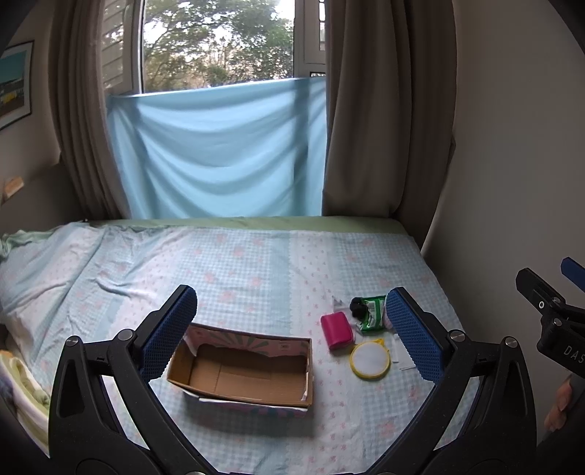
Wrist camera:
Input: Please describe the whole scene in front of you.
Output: An open, empty-looking brown box sits in front of me, with a small group of items to its right, including a pinkish-red one, a green one and a round pale one. Behind them are a hanging blue sheet, dark curtains and a window with trees outside. Black parts of the gripper show at the bottom and right of the view.
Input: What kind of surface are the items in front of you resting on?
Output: A pale blue and white patterned cloth
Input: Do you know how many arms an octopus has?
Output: An octopus has eight arms.
Input: Along the viewing direction, how far away is the blue cloth @ (219, 154)? A rough figure will do. Answer in a sentence.
Output: The blue cloth @ (219, 154) is at a depth of 43 inches.
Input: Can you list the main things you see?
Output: Open box, small colourful items, round pale object, curtains, window, black gripper parts
